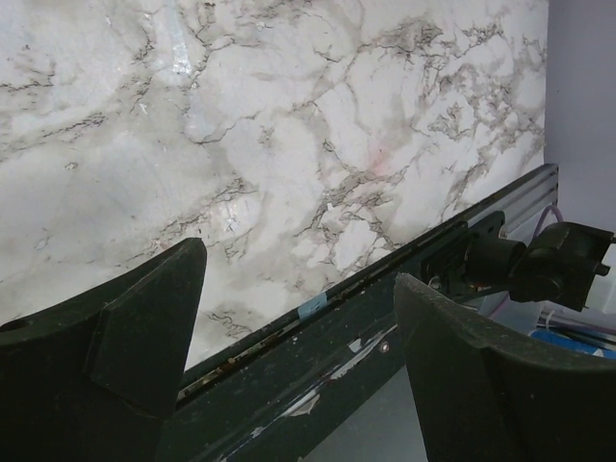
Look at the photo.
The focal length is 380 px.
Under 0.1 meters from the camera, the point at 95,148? No
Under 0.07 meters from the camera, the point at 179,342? No
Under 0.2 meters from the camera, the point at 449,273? No
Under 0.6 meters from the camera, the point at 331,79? Yes
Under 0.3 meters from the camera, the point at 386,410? No
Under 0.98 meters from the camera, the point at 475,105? Yes
